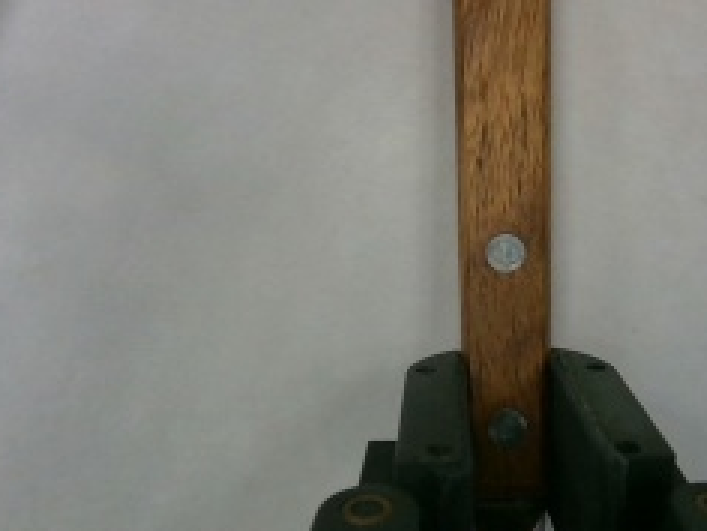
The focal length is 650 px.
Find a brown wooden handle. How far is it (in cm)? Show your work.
Position in the image: (510, 349)
Edge pixels: (462, 248), (546, 248)
Apparent size = 546 − 462 = 84 px
Physical size ≈ 1.1 cm
Depth = focal length × physical size / apparent size = 650 × 1.1 / 84 = 8.5 cm
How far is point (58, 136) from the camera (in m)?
0.112
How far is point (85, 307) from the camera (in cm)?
11.1
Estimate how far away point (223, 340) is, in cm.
11.1
